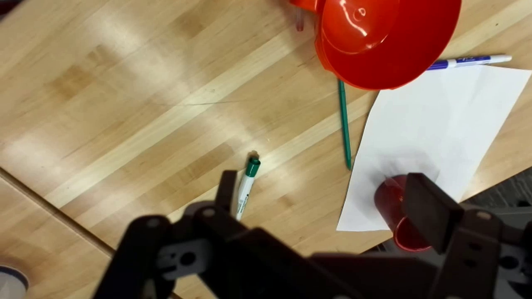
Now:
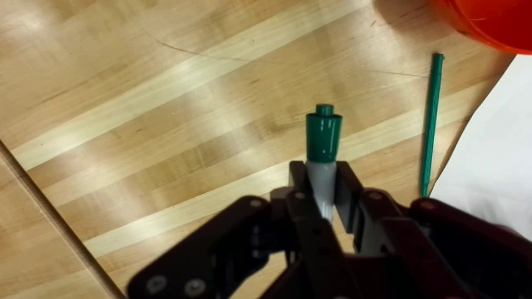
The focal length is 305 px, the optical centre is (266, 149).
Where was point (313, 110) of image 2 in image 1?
[265, 127]
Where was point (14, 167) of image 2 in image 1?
[49, 208]
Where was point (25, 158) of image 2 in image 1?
[56, 199]
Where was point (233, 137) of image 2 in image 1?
[212, 155]
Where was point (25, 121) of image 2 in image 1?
[52, 174]
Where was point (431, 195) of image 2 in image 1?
[354, 165]
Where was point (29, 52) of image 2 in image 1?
[45, 126]
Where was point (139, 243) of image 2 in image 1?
hidden
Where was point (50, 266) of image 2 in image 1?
[92, 270]
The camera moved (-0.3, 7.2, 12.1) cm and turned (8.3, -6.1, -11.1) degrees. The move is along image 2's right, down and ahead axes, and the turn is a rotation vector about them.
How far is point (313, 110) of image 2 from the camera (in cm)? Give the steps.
In image 1: (265, 127)
Lens distortion: small
Without the rotation = (265, 127) rotated by (-8.3, 6.1, 11.1) degrees = (297, 174)
Parallax in y = 174 - 110 = 64 px
Pixels from centre = 174 - 149 = 25 px
Depth = (focal length * move down - pixels from centre * move ahead) / parallax = (305 * 7.2 - 25 * 12.1) / 64 = (2196 - 302.5) / 64 = 1893.5 / 64 = 29.6 cm
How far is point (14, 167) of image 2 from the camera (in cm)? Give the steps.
In image 1: (49, 208)
Lens distortion: small
Without the rotation = (49, 208) rotated by (-8.3, 6.1, 11.1) degrees = (78, 211)
Parallax in x = 78 - 14 = 64 px
Pixels from centre = 78 - 266 = -188 px
Depth = (focal length * move right - pixels from centre * move ahead) / parallax = (305 * (-0.3) - (-188) * 12.1) / 64 = (-91.5 - (-2274.8)) / 64 = 2183.3 / 64 = 34.1 cm
